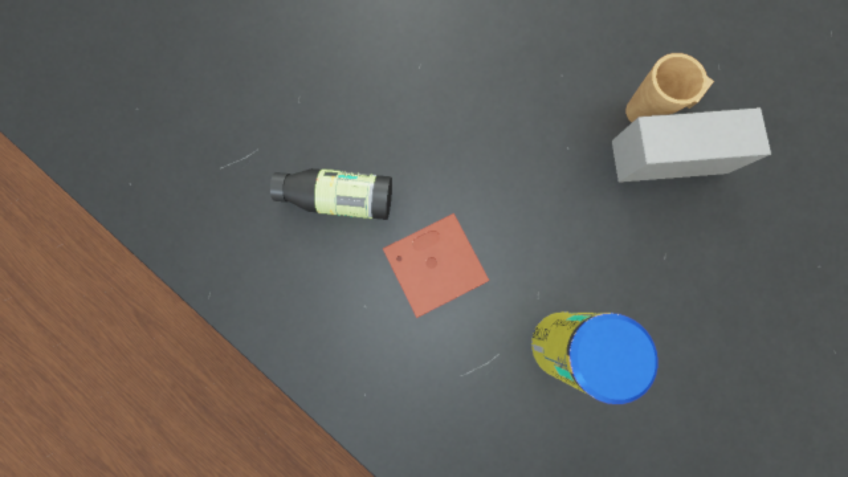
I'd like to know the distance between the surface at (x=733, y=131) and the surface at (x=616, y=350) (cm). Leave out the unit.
26
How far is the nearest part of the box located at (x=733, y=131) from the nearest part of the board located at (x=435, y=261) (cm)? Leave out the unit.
18
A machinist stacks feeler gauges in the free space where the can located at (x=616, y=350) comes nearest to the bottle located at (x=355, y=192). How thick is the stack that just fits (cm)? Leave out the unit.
19
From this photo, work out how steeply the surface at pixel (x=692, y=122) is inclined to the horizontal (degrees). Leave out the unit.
0
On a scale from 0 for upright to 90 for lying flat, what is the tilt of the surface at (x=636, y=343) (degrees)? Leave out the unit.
90
